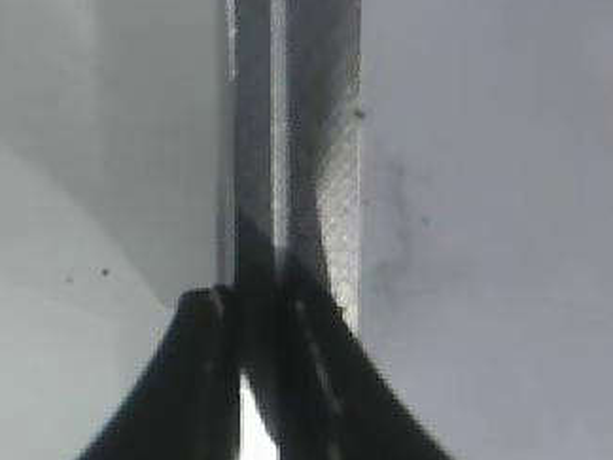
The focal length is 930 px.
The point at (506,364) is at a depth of 13.8cm.
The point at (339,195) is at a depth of 12.0cm.
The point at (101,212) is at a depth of 12.2cm.
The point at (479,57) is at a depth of 11.6cm.
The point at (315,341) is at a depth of 10.3cm.
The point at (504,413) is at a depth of 14.1cm.
